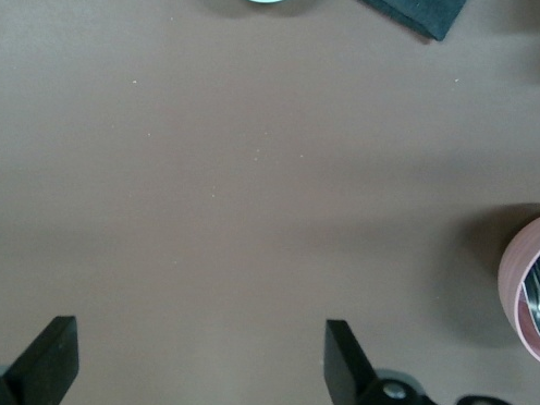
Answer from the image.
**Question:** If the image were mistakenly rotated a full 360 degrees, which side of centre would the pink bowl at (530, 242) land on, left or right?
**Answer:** right

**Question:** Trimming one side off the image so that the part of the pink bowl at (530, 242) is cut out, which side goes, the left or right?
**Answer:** right

